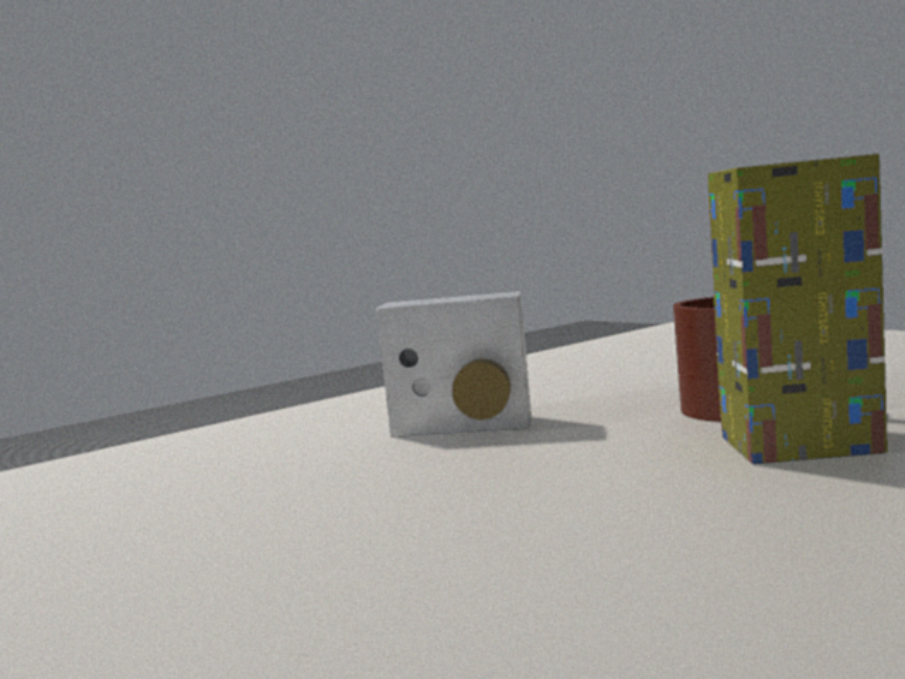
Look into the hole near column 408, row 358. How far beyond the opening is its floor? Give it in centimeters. 2.4
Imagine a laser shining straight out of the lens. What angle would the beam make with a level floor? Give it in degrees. 8
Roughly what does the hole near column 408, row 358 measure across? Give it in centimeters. 1.5
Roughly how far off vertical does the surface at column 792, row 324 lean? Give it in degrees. 0
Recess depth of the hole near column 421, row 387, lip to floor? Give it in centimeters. 0.6
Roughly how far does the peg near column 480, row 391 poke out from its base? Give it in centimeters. 1.8
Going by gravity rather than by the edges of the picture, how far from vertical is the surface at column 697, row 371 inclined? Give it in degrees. 1
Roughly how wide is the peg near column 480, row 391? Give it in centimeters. 4.1
